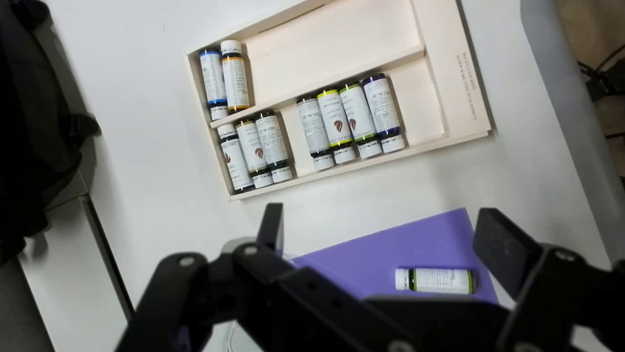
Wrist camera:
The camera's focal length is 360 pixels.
| depth reading for the tray at [336, 37] | 392 mm |
| the point at [453, 53]-the point at [235, 170] closer to camera | the point at [453, 53] |
| depth at the purple mat at [420, 234] | 392 mm |
| the point at [425, 193] depth value | 386 mm |
| the purple mat at [420, 234]–the loose bottle at [442, 280] distance | 52 mm |
| camera range to the point at [328, 144] | 393 mm |
| the loose bottle at [442, 280] depth | 369 mm |
| farther of the point at [412, 324] and the point at [399, 234] | the point at [399, 234] |
